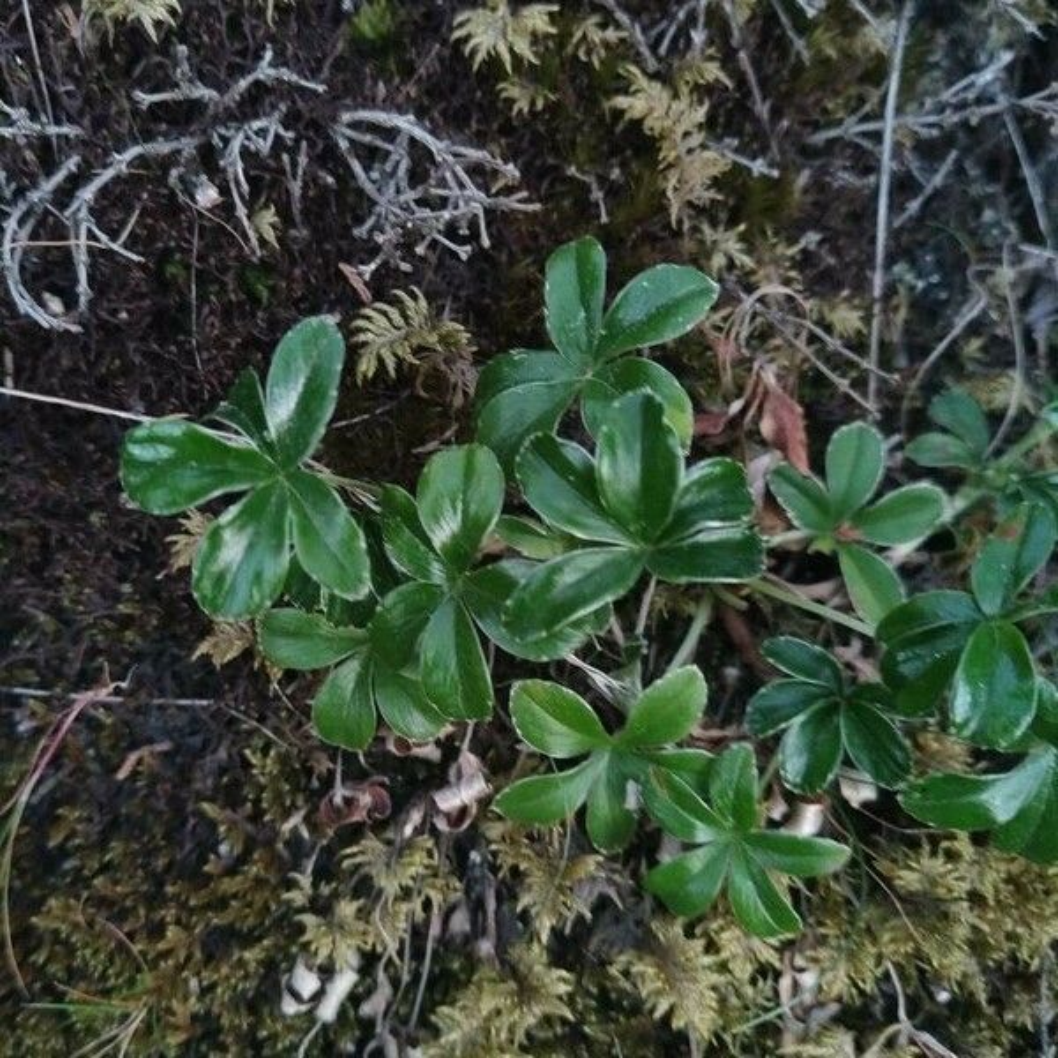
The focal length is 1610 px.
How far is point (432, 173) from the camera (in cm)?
22.9
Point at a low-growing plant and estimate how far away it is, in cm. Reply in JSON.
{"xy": [602, 577], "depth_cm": 19.8}
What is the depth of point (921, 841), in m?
0.24
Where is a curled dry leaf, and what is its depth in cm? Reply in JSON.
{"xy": [357, 803], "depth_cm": 23.9}
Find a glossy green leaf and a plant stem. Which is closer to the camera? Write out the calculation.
Glossy green leaf: at (186, 466), depth: about 19.8 cm
Plant stem: at (806, 603), depth: about 23.0 cm
Depths: 19.8 < 23.0
Closer to the camera: glossy green leaf
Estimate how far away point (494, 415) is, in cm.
21.1
